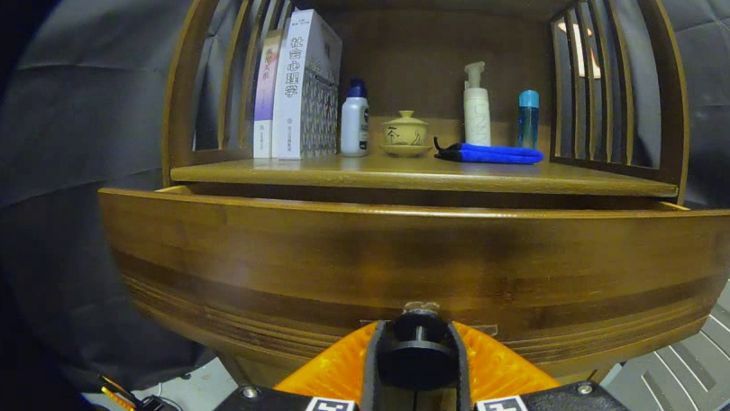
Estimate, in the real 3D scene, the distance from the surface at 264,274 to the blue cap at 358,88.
approx. 32.9 cm
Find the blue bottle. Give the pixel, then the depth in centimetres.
528,117, 40.9 cm
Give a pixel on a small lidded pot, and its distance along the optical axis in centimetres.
406,133, 39.6 cm
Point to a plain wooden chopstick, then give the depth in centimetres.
I don't see the plain wooden chopstick anywhere in the frame.
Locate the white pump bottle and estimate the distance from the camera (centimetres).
476,105, 40.8 cm
